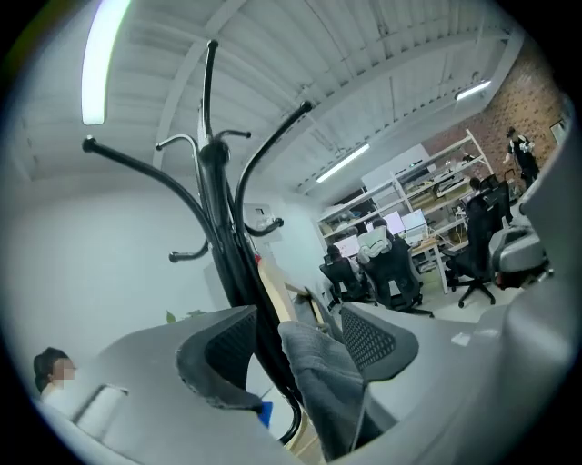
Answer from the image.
distance the pole at <218, 210> and the spot at pixel <307, 267>
Report lengths in m.
2.16
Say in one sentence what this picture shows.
It shows a tilted wide-angle view of a workspace with a black coat rack up close and people, desks and chairs in the background.
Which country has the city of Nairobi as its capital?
Nairobi is the capital of Kenya.
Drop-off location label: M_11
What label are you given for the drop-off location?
M_11
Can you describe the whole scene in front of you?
You are looking at an office-like room through a wide, tilted view, with a black coat rack with curved hooks rising in front of you. Behind it are people, black office chairs, desks with screens and white shelving near a brick wall. Long bright lights hang from a pale ceiling, and dark mesh-like gripper parts show at the bottom.
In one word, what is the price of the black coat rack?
Unknown
Could you estimate how far the spot at pixel <230, 274> is from the camera? Report lengths in m.
0.15
Which one's further back, the pole at <218, 210> or the spot at pixel <307, 267>?
spot at pixel <307, 267>
